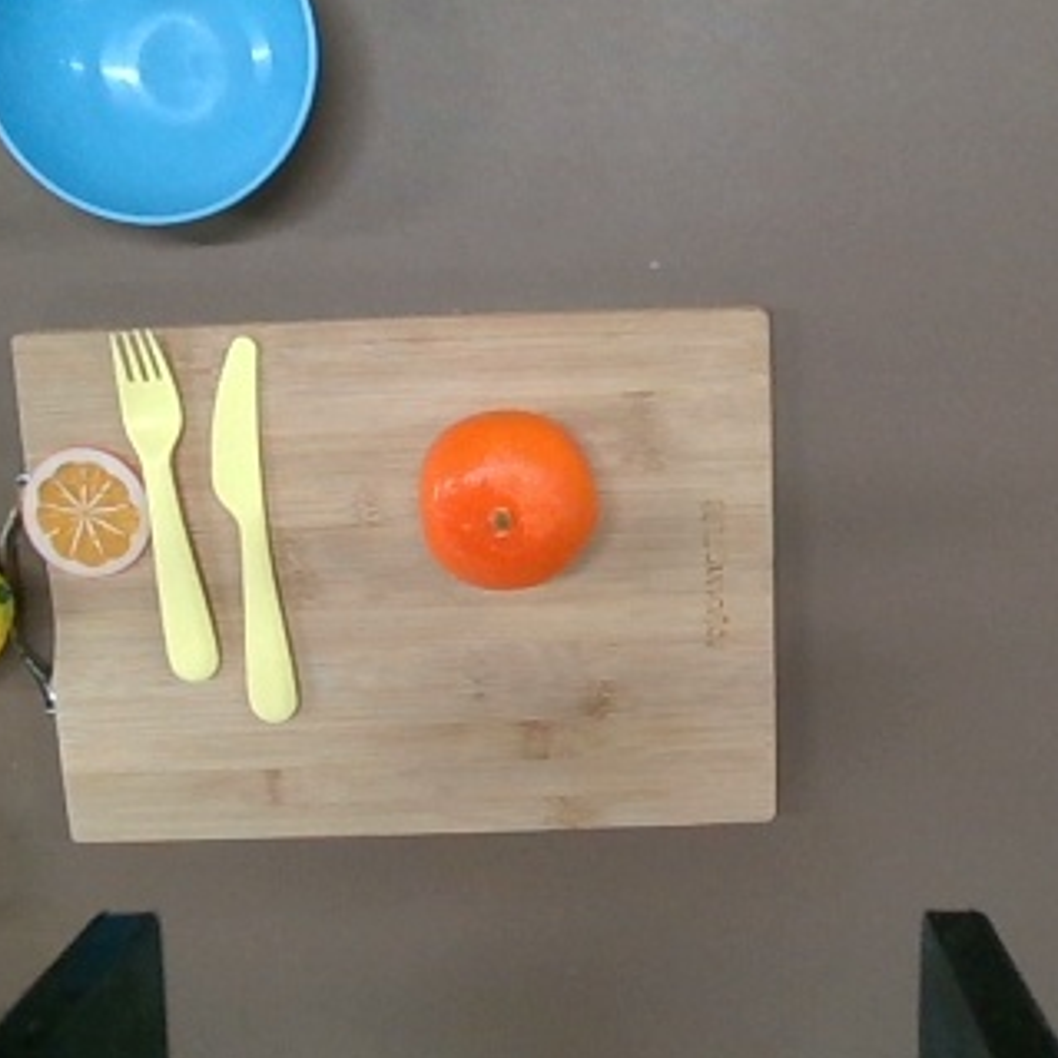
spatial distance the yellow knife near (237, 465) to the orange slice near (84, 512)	7.1 cm
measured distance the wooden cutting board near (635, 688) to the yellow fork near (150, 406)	24.7 cm
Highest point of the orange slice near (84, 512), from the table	1.5 cm
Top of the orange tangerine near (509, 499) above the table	6.9 cm
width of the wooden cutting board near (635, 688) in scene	32.3 cm
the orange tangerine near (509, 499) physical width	7.2 cm
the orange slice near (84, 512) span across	5.5 cm
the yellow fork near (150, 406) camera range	55.6 cm
